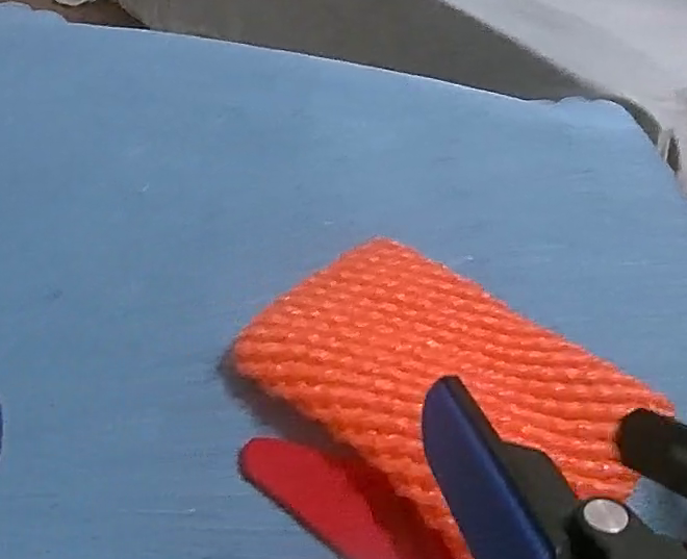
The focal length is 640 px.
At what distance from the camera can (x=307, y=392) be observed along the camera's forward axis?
216mm

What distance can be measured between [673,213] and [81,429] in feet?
1.28

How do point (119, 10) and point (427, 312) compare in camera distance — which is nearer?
point (427, 312)

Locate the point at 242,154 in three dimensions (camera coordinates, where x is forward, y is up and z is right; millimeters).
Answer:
(344, 69, -55)

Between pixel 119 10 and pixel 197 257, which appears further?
pixel 119 10

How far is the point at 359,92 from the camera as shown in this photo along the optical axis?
1.378 feet

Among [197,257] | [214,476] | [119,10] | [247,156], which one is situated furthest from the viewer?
[119,10]

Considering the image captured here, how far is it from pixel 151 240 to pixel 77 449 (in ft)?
0.37

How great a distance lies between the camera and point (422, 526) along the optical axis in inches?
7.91

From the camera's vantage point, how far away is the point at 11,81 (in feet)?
1.18

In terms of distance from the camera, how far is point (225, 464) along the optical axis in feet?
0.68

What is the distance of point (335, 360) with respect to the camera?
22.0 cm

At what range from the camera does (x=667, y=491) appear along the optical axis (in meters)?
0.23

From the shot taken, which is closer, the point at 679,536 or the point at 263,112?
the point at 679,536

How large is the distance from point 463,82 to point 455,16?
0.325 ft

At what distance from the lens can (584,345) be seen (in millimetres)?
287

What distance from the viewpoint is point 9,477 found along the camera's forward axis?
0.18 meters

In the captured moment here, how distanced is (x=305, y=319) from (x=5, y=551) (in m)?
0.13

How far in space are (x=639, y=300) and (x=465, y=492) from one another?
0.26 m

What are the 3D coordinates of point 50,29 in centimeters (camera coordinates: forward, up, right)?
(42.7, 19.3, -22.1)

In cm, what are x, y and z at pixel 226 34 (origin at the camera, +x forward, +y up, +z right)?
(134.0, 54.8, -25.0)

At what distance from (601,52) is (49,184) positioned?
0.77 m

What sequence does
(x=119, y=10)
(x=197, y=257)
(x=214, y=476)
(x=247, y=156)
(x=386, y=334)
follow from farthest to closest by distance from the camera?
(x=119, y=10) > (x=247, y=156) > (x=197, y=257) > (x=386, y=334) > (x=214, y=476)
